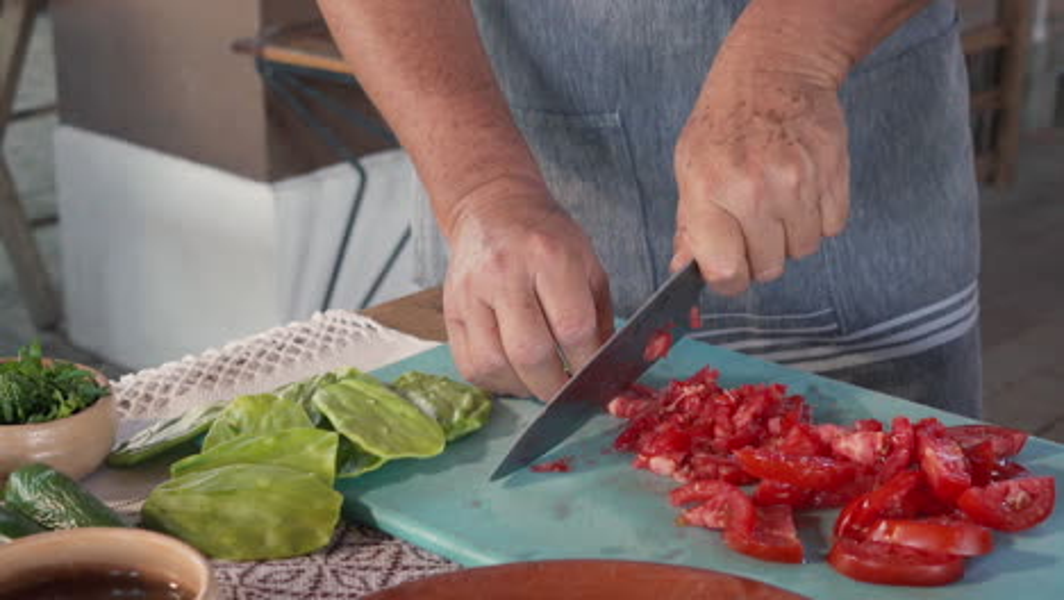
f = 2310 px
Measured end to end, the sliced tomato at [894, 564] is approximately 0.2 feet.
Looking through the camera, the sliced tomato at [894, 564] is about 3.8 feet away.
